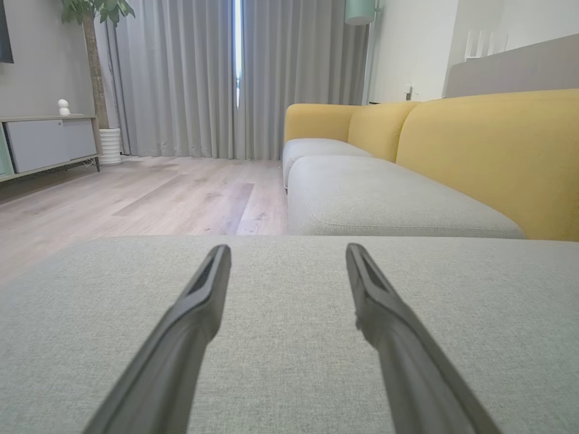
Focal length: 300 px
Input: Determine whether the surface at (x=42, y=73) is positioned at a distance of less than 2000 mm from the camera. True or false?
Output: False
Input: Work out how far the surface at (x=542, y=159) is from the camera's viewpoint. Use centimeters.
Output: The camera is 72.8 cm from the surface at (x=542, y=159).
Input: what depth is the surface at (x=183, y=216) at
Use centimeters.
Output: I'd estimate 164.5 cm.
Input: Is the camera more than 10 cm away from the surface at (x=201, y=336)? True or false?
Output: False
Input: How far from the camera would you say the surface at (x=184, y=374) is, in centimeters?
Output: Roughly 6.3 cm from the viewpoint.
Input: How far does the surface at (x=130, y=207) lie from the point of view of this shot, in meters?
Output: Maybe 1.753 m.
